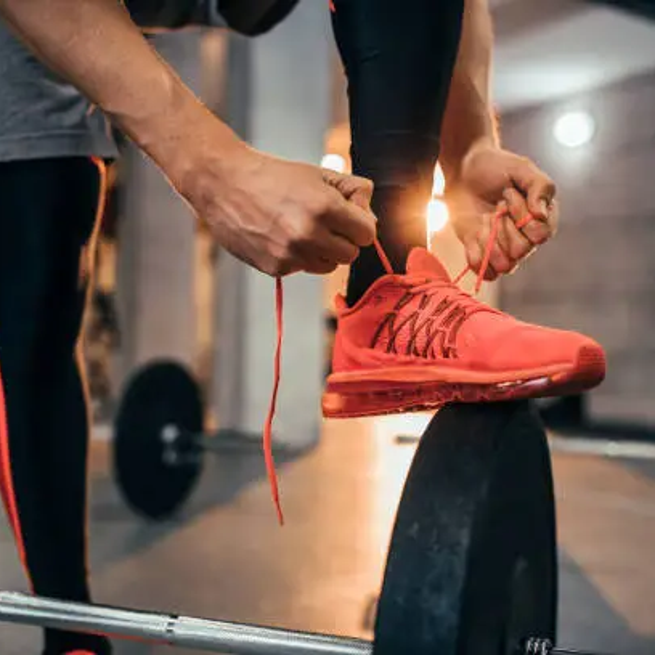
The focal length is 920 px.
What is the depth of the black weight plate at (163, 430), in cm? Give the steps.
Edges: (160, 358), (156, 519)
True size ≈ 34.3 cm
Apparent size = √((160 - 156)² + (519 - 358)²) = 161 px
Distance = focal length × true size / apparent size = 920 × 34.3 / 161 = 196.0 cm
